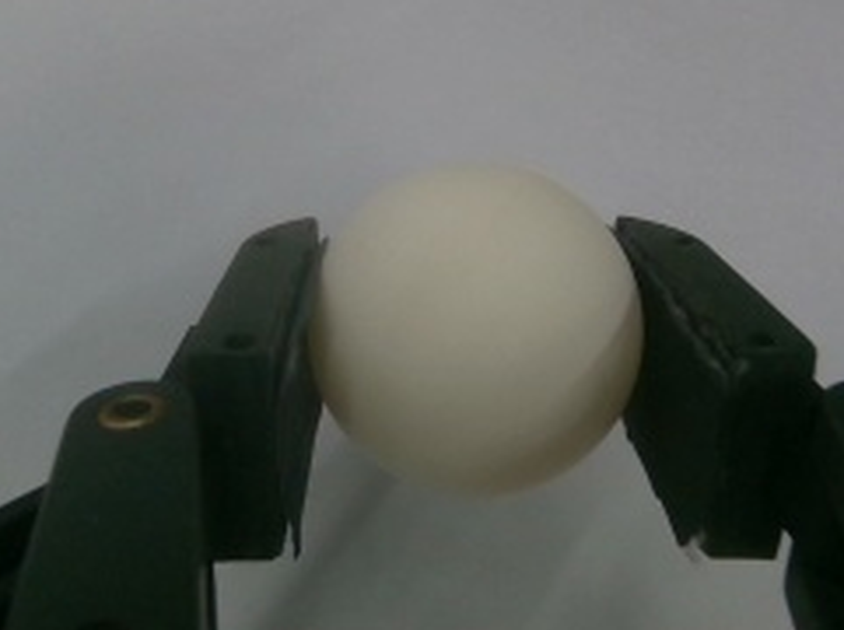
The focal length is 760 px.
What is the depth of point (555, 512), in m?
0.129
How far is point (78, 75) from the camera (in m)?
0.166
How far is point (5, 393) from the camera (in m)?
0.128
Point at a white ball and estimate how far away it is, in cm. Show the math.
Pixel: (478, 323)
Endpoints: (313, 330), (639, 330)
Span in the image = 639 − 313 = 326 px
Physical span ≈ 3.3 cm
Depth = focal length × physical span / span in the image = 760 × 3.3 / 326 = 7.7 cm
